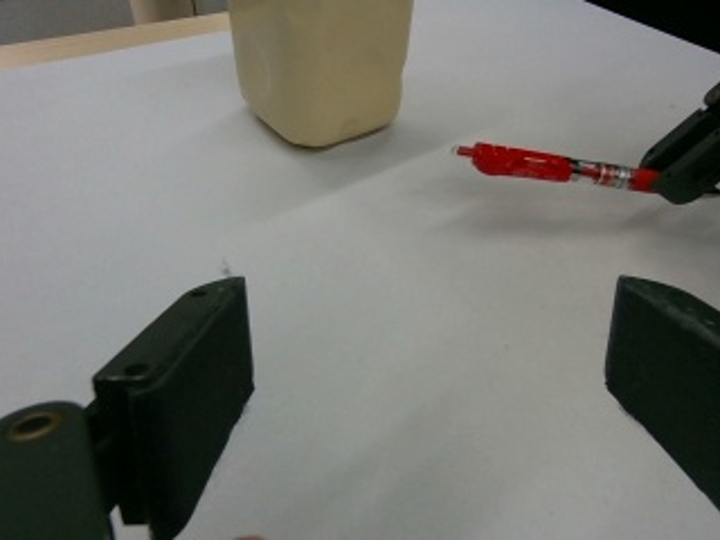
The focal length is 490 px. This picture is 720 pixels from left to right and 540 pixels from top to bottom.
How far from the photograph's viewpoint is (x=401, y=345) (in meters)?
0.20

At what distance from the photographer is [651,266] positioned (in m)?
0.24

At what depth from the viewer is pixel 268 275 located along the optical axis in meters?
0.22

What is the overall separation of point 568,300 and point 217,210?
178 millimetres

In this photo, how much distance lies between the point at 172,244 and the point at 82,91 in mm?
171

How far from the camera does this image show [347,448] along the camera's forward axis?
169 mm

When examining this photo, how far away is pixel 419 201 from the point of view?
10.59 inches

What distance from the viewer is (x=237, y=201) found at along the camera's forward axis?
10.24 inches

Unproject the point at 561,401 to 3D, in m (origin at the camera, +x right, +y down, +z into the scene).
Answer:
(0.078, 0.051, 0.185)

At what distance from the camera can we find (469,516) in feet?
0.51

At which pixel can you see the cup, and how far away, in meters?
(322, 68), 0.253 meters

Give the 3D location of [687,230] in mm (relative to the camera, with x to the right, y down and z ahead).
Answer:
(186, -22, 264)

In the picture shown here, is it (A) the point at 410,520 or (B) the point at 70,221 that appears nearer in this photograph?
(A) the point at 410,520

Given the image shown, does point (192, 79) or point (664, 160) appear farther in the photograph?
point (192, 79)

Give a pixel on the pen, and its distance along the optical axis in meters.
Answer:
(545,167), 0.240 meters

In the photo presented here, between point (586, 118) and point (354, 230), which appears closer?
point (354, 230)

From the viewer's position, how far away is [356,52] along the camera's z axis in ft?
0.85

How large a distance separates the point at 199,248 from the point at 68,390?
81 millimetres

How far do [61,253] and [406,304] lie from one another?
15.6 centimetres
